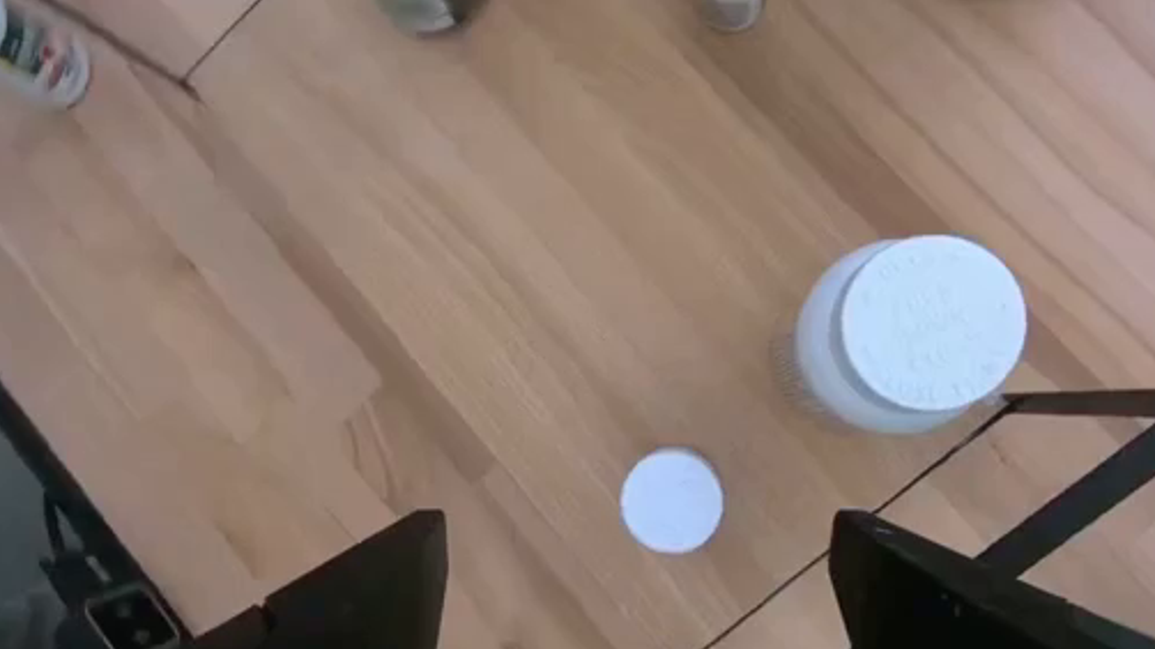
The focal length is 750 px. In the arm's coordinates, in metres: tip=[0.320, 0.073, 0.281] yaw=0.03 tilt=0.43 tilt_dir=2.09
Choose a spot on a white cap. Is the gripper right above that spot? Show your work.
White cap: pixel (670, 500)
Spot straight below the gripper: (705, 471)
Offset right in the picture: about -0.013 m
Offset up in the picture: about -0.011 m
Picture right, in the arm's axes = (cos(yaw), sin(yaw)) = (cos(0.03), sin(0.03)) = (1.000, 0.030)
Picture up, in the arm's axes = (-sin(yaw), cos(yaw)) = (-0.030, 1.000)
Move = offset right * picture right + offset up * picture up = -0.013 * (1.000, 0.030) + (-0.011) * (-0.030, 1.000) = (-0.013, -0.011) m
Goal = tip + move = (0.320, 0.073) + (-0.013, -0.011) = (0.307, 0.062) m
Length of the move = sqrt((-0.013)^2 + (-0.011)^2) = 0.017 m
Lined up (within 0.02 m)? 0.017 < 0.02, so yes
